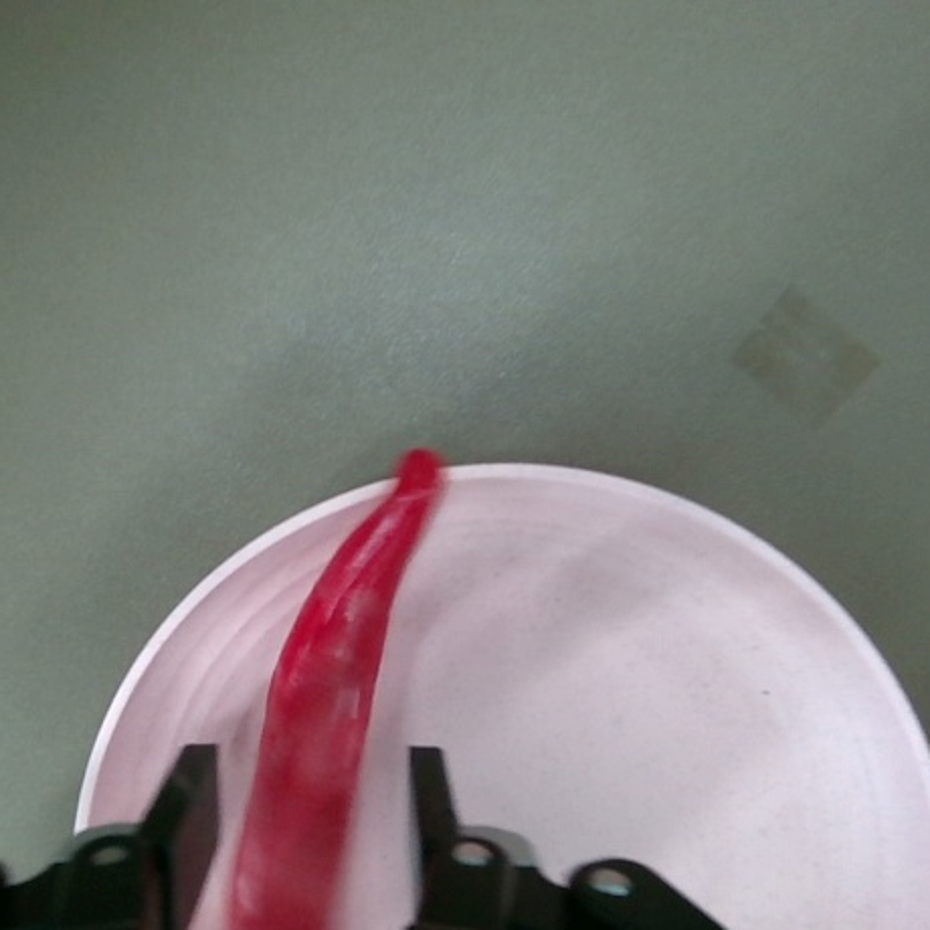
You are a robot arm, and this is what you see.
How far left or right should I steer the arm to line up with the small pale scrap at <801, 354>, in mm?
right 118mm

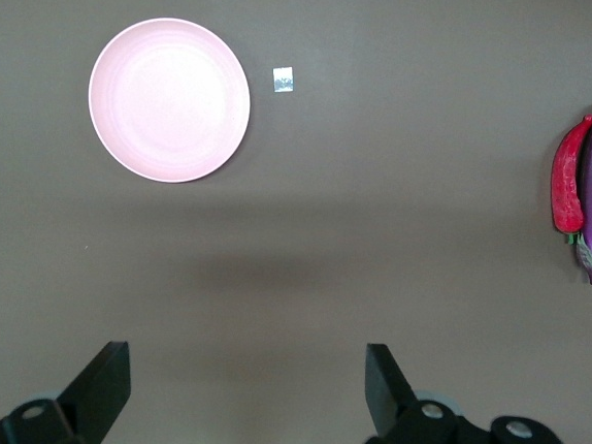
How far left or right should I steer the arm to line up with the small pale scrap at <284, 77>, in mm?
right 22mm

